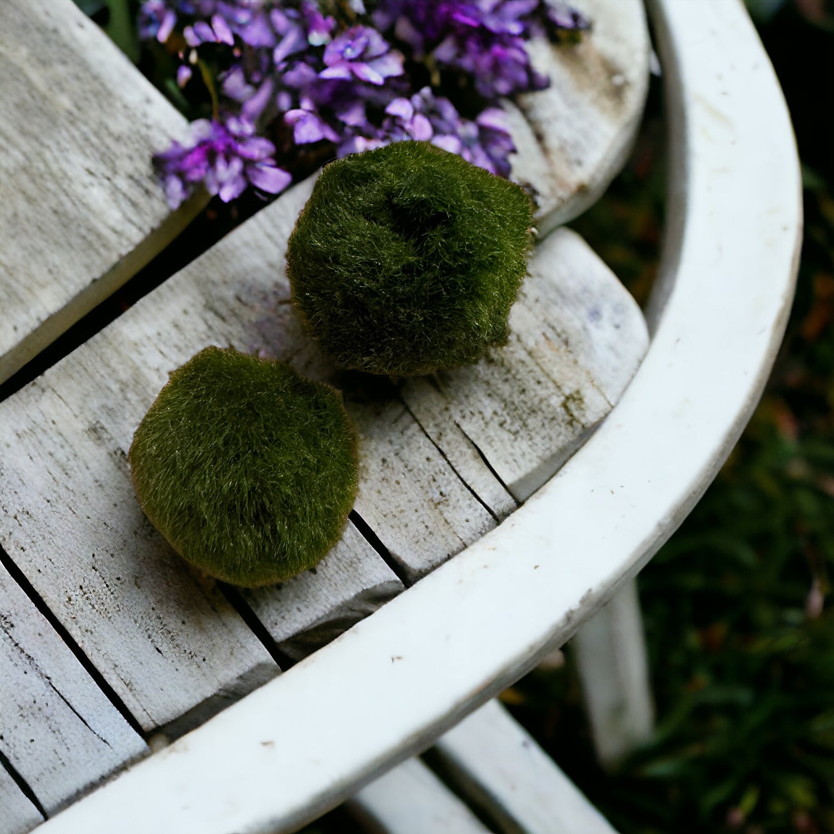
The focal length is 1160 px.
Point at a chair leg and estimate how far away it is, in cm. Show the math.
Location: (616, 676)
Edge pixels: (616, 593), (616, 763)
Apparent size = 763 - 593 = 170 px
True size ≈ 9.8 cm
Distance = focal length * true size / apparent size = 1160 * 9.8 / 170 = 66.9 cm
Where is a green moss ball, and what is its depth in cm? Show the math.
Location: (408, 258)
Edge pixels: (297, 303), (529, 210)
Apparent size = sqrt((529 - 297)^2 + (303 - 210)^2) = 250 px
True size ≈ 8.7 cm
Distance = focal length * true size / apparent size = 1160 * 8.7 / 250 = 40.4 cm
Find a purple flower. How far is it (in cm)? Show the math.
Location: (220, 163)
Edge pixels: (155, 165), (287, 172)
Apparent size = sqrt((287 - 155)^2 + (172 - 165)^2) = 132 px
True size ≈ 5.0 cm
Distance = focal length * true size / apparent size = 1160 * 5.0 / 132 = 43.9 cm
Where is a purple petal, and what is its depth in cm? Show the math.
Location: (309, 128)
Edge pixels: (283, 117), (338, 139)
Apparent size = sqrt((338 - 283)^2 + (139 - 117)^2) = 59 px
True size ≈ 2.2 cm
Distance = focal length * true size / apparent size = 1160 * 2.2 / 59 = 43.3 cm
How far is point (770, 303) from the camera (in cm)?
45.1
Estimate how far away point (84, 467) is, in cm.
42.7
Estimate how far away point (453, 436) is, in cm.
43.9
